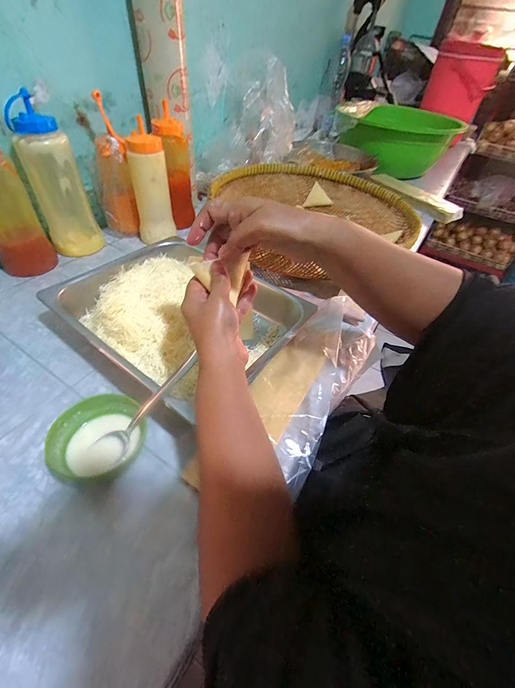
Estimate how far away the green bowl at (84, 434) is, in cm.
33.0
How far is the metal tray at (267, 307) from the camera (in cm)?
46.6
